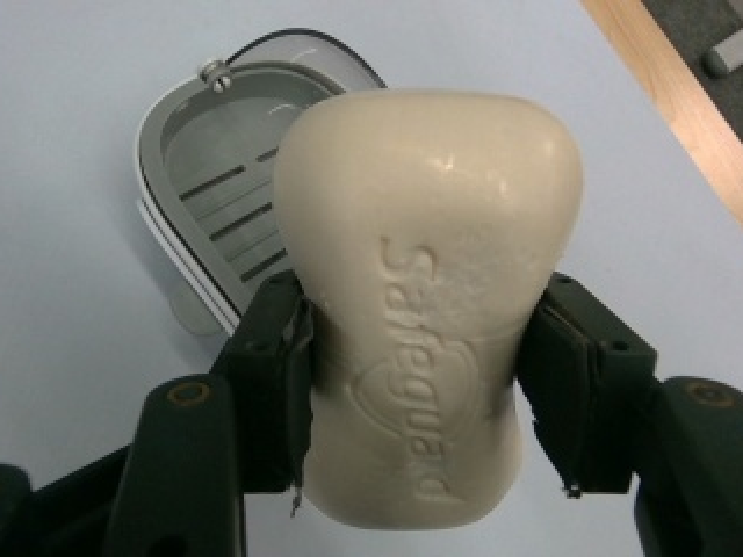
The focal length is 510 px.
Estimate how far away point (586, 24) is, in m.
0.265
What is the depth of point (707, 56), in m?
1.156
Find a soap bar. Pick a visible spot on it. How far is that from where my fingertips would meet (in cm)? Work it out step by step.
Where the fingertips would meet: pixel (412, 307), depth ~ 11.2 cm
Soap bar: pixel (430, 177), depth ~ 7.3 cm
Forward = object depth - fingertip depth = 7.3 - 11.2 = -3.9 cm
Right of the fingertips ~ -0.1 cm
Down from the fingertips ~ -2.1 cm
Total distance = sqrt(forward**2 + right**2 + down**2) = sqrt((-3.9)**2 + (-0.1)**2 + (-2.1)**2) = 4.4 cm
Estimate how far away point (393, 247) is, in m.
0.077
